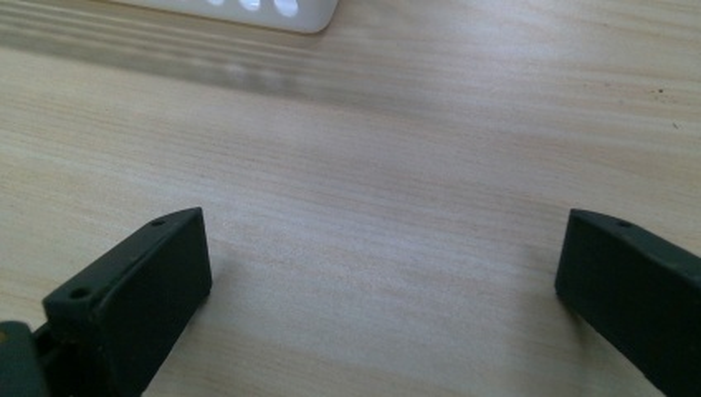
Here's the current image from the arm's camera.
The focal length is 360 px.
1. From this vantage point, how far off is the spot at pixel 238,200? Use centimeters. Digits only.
12.6
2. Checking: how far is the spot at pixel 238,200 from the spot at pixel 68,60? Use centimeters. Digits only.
11.1
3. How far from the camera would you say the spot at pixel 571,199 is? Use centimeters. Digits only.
12.4
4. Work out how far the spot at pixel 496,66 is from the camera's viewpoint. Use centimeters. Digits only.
15.3
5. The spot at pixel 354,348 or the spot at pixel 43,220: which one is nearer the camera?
spot at pixel 354,348
